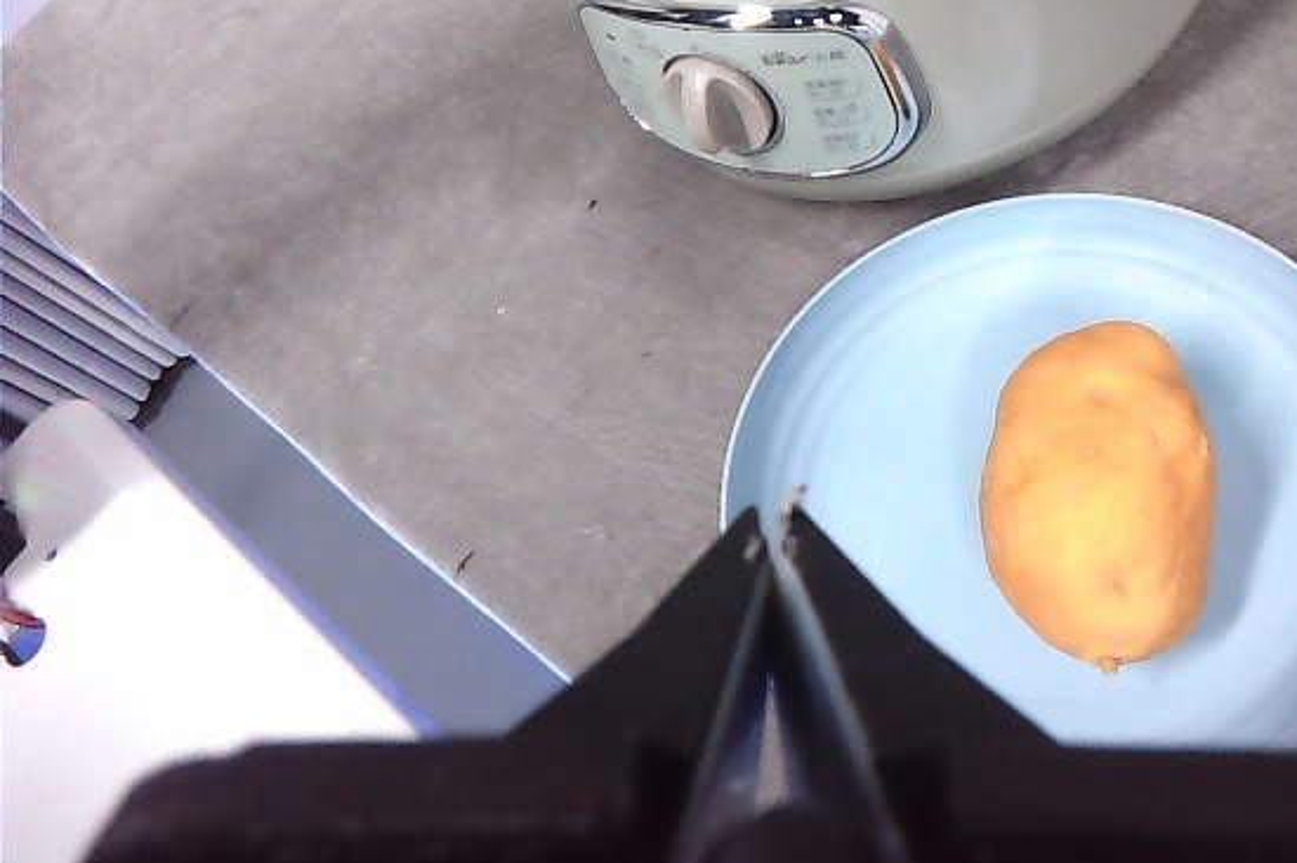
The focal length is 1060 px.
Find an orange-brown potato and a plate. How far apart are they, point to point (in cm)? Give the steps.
Orange-brown potato: pixel (1097, 486), depth ≈ 27.1 cm
Plate: pixel (866, 409), depth ≈ 36.3 cm
Offset across the image ≈ 5.2 cm
Depth offset = 36.3 - 27.1 = 9.2 cm
Straight-line distance = sqrt(offset across the image^2 + depth offset^2) = sqrt(5.2^2 + 9.2^2) = 10.6 cm
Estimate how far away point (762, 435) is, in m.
0.359
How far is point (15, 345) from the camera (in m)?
1.426
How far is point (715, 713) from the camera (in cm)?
8.4
